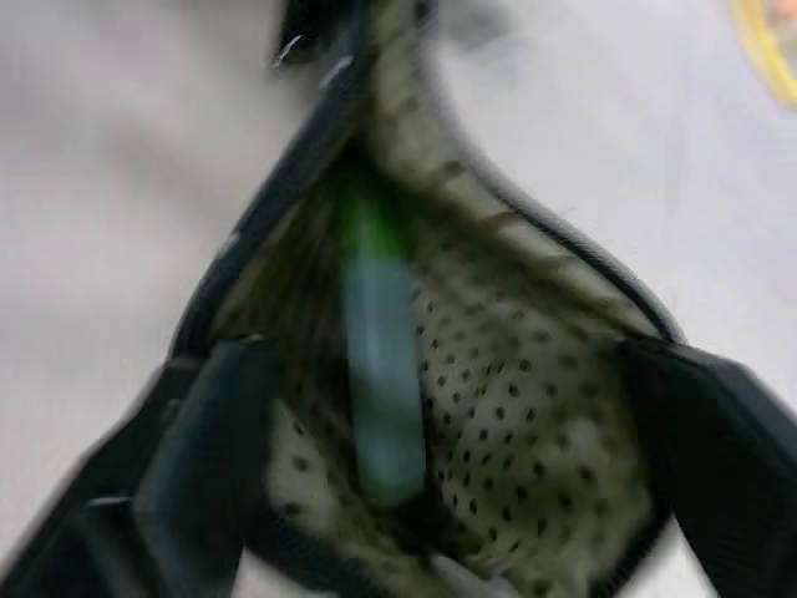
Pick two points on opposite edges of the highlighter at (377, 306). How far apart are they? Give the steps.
True span ≈ 8.6 cm
Edges: (370, 196), (392, 506)
Span in pixels = √((392 − 370)² + (506 − 196)²) = 311 px
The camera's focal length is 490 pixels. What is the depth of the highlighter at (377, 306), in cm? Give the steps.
Depth = focal length × true span ÷ span in pixels = 490 × 8.6 ÷ 311 = 13.5 cm
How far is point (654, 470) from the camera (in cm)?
8.5
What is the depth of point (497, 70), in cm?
25.2
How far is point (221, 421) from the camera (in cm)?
6.7
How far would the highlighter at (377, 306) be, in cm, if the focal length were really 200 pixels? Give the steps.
Depth = focal length × true span ÷ span in pixels = 200 × 8.6 ÷ 311 = 5.5 cm
